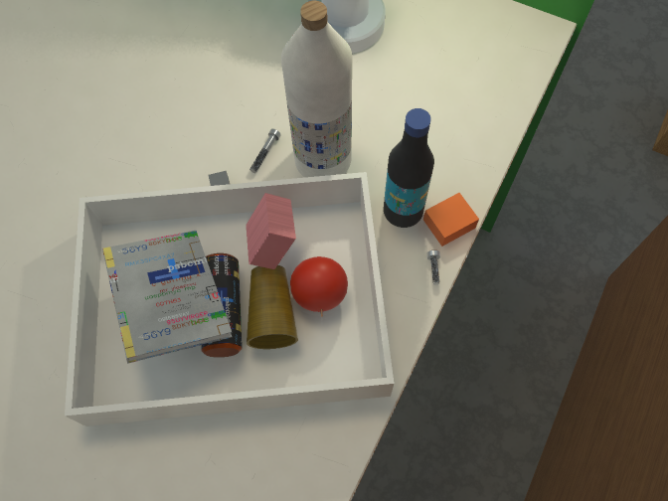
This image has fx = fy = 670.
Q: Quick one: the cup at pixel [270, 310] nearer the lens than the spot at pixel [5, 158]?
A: yes
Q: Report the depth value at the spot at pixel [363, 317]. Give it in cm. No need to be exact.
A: 93cm
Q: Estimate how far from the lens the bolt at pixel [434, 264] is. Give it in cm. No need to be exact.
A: 95cm
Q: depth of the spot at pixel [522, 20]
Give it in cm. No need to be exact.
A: 115cm
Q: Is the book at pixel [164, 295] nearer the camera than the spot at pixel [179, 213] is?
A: yes
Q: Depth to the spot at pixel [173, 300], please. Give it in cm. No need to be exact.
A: 85cm
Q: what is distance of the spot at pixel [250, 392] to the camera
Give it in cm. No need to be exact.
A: 82cm
